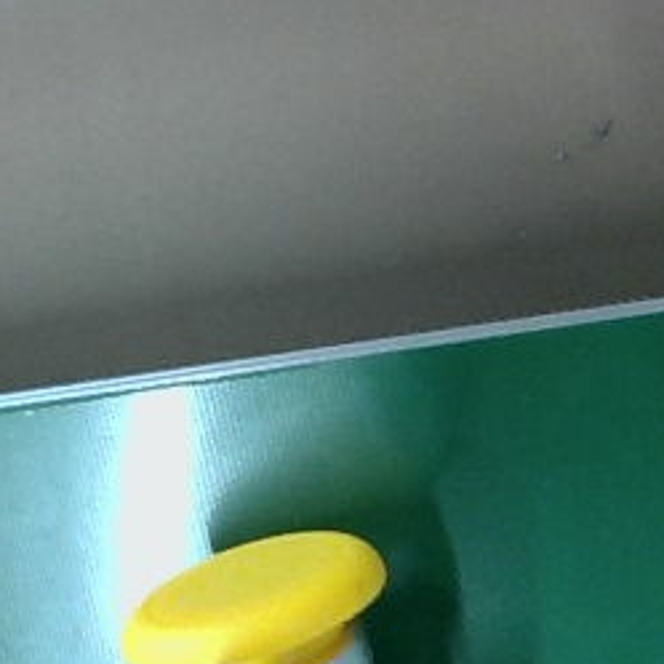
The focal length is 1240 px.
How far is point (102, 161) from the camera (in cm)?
26.9
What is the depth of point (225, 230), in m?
0.266
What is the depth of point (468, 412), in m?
0.190
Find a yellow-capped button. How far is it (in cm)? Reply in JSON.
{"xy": [257, 614], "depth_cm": 17.2}
